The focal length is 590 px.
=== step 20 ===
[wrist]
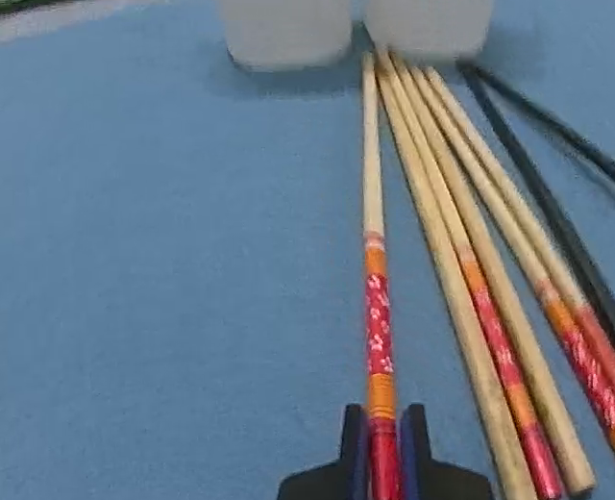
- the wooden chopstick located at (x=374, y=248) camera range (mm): 190
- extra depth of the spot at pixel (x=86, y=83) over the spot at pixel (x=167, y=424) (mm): 148
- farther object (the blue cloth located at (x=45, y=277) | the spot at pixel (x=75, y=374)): blue cloth located at (x=45, y=277)
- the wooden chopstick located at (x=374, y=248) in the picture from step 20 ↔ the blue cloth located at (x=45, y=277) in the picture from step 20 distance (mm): 118
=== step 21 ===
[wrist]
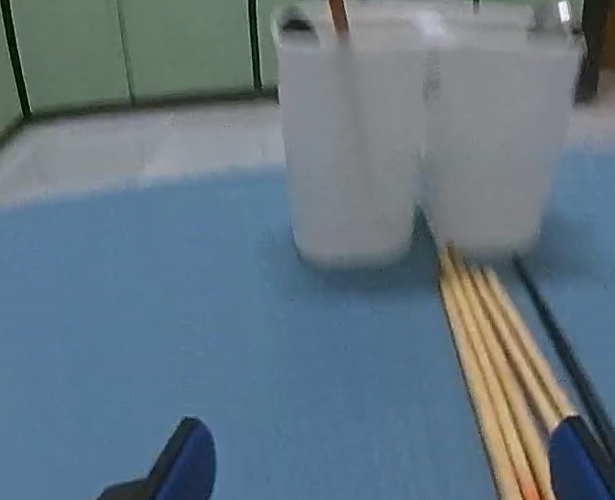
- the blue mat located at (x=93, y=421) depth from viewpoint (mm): 235
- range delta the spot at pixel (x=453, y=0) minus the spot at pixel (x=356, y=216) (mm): 1497
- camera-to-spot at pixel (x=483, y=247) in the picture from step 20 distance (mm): 188
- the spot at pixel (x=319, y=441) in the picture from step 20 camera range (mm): 149
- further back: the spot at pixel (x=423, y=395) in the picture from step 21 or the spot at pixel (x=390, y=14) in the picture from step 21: spot at pixel (x=390, y=14) in the picture from step 21
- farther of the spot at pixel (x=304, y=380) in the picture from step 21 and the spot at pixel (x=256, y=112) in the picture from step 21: spot at pixel (x=256, y=112) in the picture from step 21
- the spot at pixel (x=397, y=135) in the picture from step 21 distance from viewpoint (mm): 272
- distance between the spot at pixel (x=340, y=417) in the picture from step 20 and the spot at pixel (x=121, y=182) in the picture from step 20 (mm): 139
